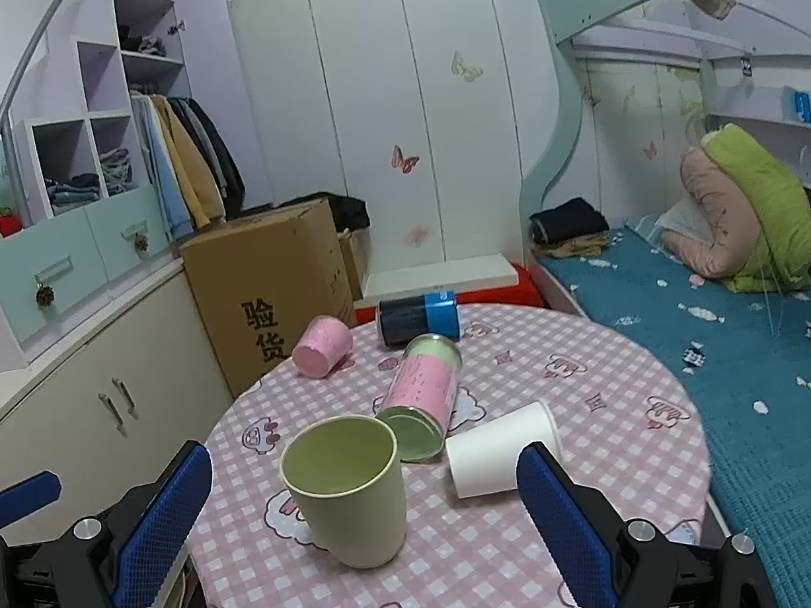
<question>When handing tools across in bottom-to-top image order, which of the white paper cup at 484,455 or the pink cup at 326,342 passes over last?</question>
<answer>the pink cup</answer>
<question>An arrow drawn on the photo from the pale green cup at 341,470 to the white paper cup at 484,455 points which way horizontally, left or right?</question>
<answer>right</answer>
<question>In a mirror-image copy of this picture, where would the white paper cup at 484,455 be relative to the pink cup at 326,342: left or right?</question>
<answer>left</answer>
<question>If an ultrasonic sensor beside the lens pinged both, which echo would return last: the pink cup at 326,342 or the white paper cup at 484,455?</question>
<answer>the pink cup</answer>
